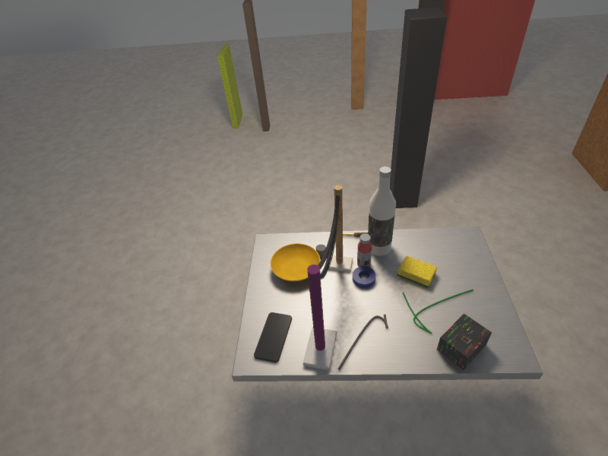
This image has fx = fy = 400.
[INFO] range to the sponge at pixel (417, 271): 3.8ft.
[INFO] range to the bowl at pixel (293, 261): 4.1ft.
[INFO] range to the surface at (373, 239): 4.0ft.
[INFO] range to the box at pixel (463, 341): 3.1ft.
